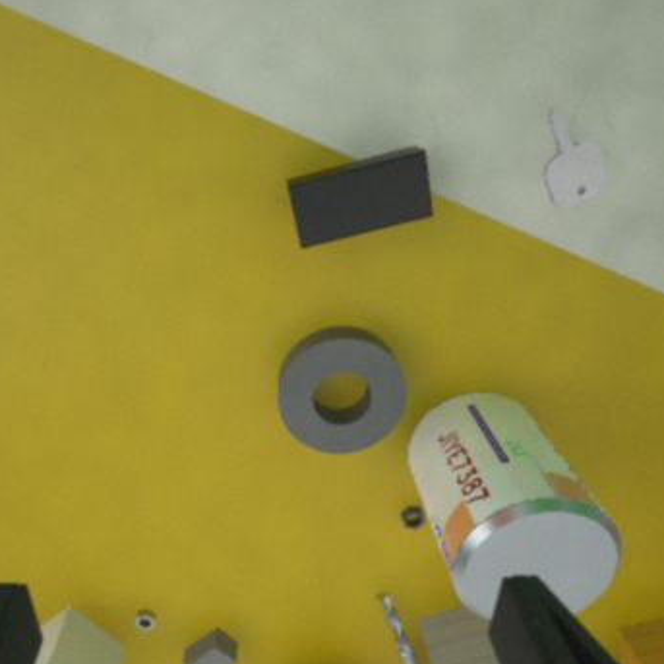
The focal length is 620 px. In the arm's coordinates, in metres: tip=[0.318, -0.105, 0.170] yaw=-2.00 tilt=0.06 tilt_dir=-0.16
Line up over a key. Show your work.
Key: pixel (573, 167)
Where the gripper would land: (267, 236)
Gap right in the image: about 0.146 m
Gap up in the image: about 0.030 m
Image right, in the arm's axes = (cos(yaw), sin(yaw)) = (cos(-2.00), sin(-2.00)) = (-0.416, -0.909)
Image up, in the arm's axes = (-sin(yaw), cos(yaw)) = (0.909, -0.416)
Move = gap right * image right + gap up * image up = 0.146 * (-0.416, -0.909) + 0.030 * (0.909, -0.416) = (-0.033, -0.145) m
New position = tip + move = (0.318, -0.105) + (-0.033, -0.145) = (0.285, -0.250) m
Distance to move = sqrt((-0.033)^2 + (-0.145)^2) = 0.149 m
Already lined up (within 0.02 m)? 0.149 >= 0.02, so no
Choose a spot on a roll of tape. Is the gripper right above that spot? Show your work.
Roll of tape: pixel (353, 419)
Where the gripper would land: (267, 236)
Gap right in the image: about 0.046 m
Gap up in the image: about -0.096 m
Image right, in the arm's axes = (cos(yaw), sin(yaw)) = (cos(-2.00), sin(-2.00)) = (-0.416, -0.909)
Image up, in the arm's axes = (-sin(yaw), cos(yaw)) = (0.909, -0.416)
Move = gap right * image right + gap up * image up = 0.046 * (-0.416, -0.909) + (-0.096) * (0.909, -0.416) = (-0.106, -0.002) m
New position = tip + move = (0.318, -0.105) + (-0.106, -0.002) = (0.212, -0.107) m
Distance to move = sqrt((-0.106)^2 + (-0.002)^2) = 0.106 m
Lined up (within 0.02 m)? 0.106 >= 0.02, so no
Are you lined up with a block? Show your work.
Block: pixel (361, 196)
Where the gripper would land: (267, 236)
Gap right in the image: about 0.042 m
Gap up in the image: about 0.023 m
Image right, in the arm's axes = (cos(yaw), sin(yaw)) = (cos(-2.00), sin(-2.00)) = (-0.416, -0.909)
Image up, in the arm's axes = (-sin(yaw), cos(yaw)) = (0.909, -0.416)
Move = gap right * image right + gap up * image up = 0.042 * (-0.416, -0.909) + 0.023 * (0.909, -0.416) = (0.003, -0.048) m
New position = tip + move = (0.318, -0.105) + (0.003, -0.048) = (0.321, -0.153) m
Distance to move = sqrt(0.003^2 + (-0.048)^2) = 0.048 m
Lined up (within 0.02 m)? 0.048 >= 0.02, so no
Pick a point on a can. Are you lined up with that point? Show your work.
Can: pixel (508, 504)
Where the gripper would land: (267, 236)
Gap right in the image: about 0.102 m
Gap up in the image: about -0.090 m
Image right, in the arm's axes = (cos(yaw), sin(yaw)) = (cos(-2.00), sin(-2.00)) = (-0.416, -0.909)
Image up, in the arm's axes = (-sin(yaw), cos(yaw)) = (0.909, -0.416)
Move = gap right * image right + gap up * image up = 0.102 * (-0.416, -0.909) + (-0.090) * (0.909, -0.416) = (-0.124, -0.055) m
New position = tip + move = (0.318, -0.105) + (-0.124, -0.055) = (0.194, -0.160) m
Distance to move = sqrt((-0.124)^2 + (-0.055)^2) = 0.136 m
Lined up (within 0.02 m)? 0.136 >= 0.02, so no
